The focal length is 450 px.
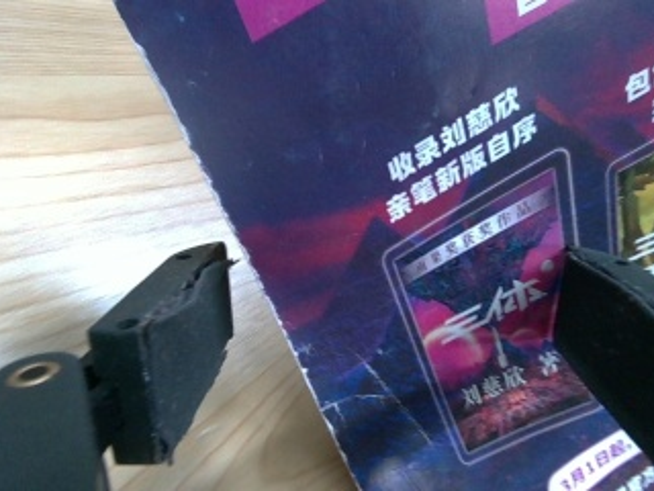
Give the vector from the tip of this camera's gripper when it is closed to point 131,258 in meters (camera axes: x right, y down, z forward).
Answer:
(-0.066, -0.004, 0.004)

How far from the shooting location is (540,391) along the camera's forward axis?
0.297ft

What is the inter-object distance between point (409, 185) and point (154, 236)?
0.249 ft

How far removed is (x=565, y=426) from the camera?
9.4 centimetres

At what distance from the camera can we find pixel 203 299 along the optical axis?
0.081 m

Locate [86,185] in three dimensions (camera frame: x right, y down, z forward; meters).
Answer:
(-0.065, -0.016, 0.123)

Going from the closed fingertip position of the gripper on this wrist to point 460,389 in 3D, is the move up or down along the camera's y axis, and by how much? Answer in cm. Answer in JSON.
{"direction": "down", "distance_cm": 2.5}

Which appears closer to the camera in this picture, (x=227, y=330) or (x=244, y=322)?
(x=227, y=330)

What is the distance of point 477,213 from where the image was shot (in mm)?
86

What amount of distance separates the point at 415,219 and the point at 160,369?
5.1 cm

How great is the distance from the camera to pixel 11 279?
10.1cm

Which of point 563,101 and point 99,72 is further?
point 99,72

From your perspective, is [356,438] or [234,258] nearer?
[356,438]

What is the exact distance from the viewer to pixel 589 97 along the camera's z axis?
7.5 centimetres

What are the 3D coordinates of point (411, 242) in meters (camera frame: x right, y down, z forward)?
(0.016, -0.001, 0.082)

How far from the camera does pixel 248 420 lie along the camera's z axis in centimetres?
10.7

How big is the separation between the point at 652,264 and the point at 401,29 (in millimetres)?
68

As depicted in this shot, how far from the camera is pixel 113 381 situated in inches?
2.53

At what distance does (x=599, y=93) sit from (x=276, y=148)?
59 millimetres

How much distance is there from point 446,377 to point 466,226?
0.116 feet

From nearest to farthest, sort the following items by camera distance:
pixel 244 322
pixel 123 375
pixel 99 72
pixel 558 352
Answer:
1. pixel 123 375
2. pixel 558 352
3. pixel 244 322
4. pixel 99 72

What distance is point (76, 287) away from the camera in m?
0.106

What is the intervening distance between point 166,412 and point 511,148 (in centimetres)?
7.5

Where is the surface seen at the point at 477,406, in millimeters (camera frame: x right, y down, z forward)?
(33, 35, 95)

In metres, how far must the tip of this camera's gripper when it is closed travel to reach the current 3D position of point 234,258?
0.047

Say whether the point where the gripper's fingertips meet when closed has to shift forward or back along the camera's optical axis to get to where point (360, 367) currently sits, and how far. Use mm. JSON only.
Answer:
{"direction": "back", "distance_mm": 31}

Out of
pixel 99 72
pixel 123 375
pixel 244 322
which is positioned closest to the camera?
pixel 123 375
